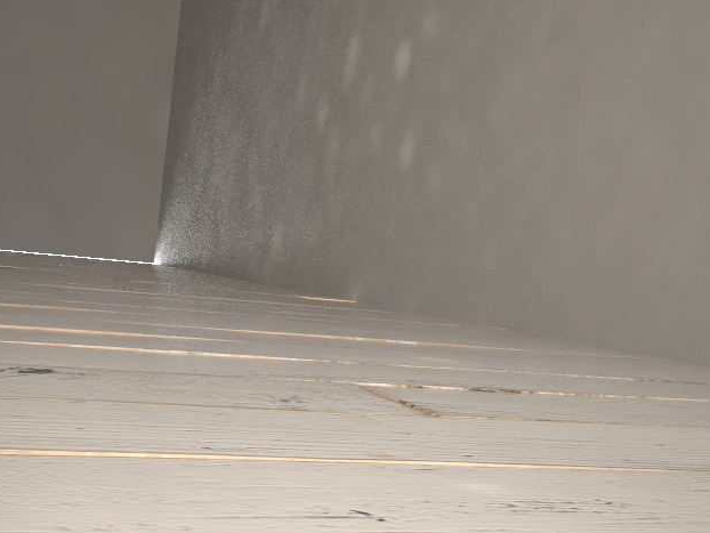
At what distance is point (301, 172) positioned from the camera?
3262mm

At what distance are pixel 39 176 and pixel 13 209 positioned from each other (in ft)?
0.73

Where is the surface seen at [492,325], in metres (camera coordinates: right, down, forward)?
(0.27, 0.12, 2.06)

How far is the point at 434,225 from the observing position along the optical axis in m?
2.33

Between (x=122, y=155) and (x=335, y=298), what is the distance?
307 cm

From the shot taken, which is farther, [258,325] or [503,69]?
[503,69]

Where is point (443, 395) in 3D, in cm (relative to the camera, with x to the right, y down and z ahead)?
(7, 11, 85)

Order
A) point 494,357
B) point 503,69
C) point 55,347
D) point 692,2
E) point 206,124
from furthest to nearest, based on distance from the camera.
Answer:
point 206,124, point 503,69, point 692,2, point 494,357, point 55,347

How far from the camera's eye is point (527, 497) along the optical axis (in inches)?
18.8

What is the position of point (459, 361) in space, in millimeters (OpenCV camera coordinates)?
(118, 106, 1162)

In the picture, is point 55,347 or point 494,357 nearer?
point 55,347

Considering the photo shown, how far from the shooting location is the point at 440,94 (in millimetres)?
2361

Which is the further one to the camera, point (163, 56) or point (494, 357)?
point (163, 56)

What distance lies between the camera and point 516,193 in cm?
201

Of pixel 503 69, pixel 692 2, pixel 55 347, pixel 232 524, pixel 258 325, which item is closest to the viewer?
pixel 232 524

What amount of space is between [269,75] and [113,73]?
200 cm

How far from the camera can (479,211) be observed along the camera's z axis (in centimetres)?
214

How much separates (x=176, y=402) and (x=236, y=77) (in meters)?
3.64

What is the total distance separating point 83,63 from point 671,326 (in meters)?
4.42

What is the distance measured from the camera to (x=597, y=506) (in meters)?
0.47

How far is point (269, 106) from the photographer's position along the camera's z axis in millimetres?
3674

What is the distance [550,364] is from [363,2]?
6.12 ft

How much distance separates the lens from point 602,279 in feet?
5.68
